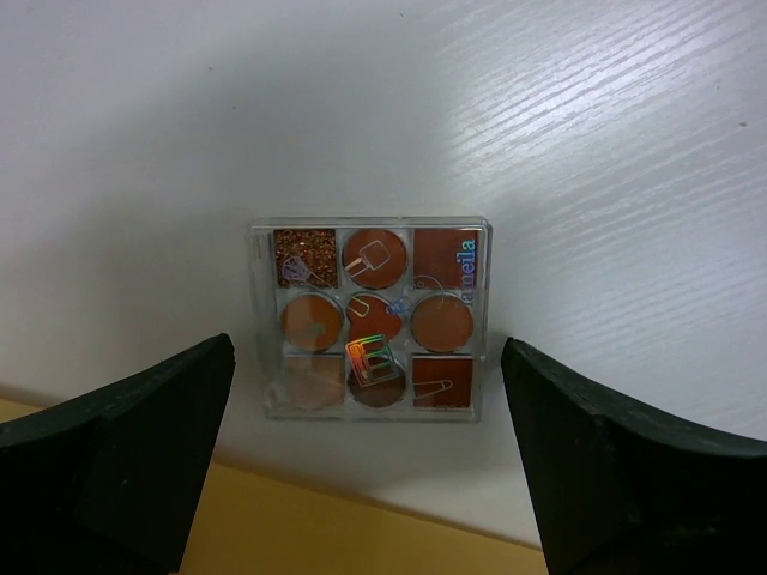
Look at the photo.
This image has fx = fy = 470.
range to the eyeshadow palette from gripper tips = 14 mm
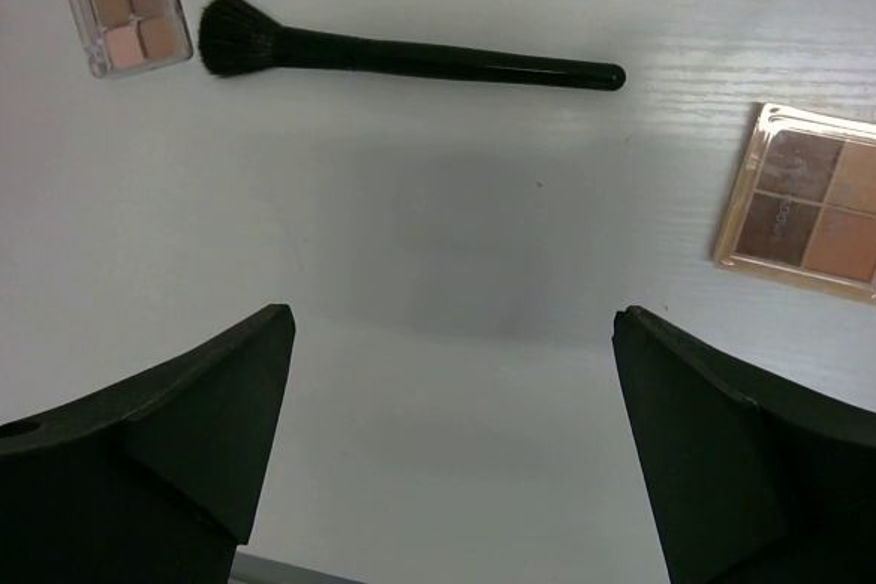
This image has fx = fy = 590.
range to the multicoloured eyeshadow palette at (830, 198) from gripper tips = 170 mm
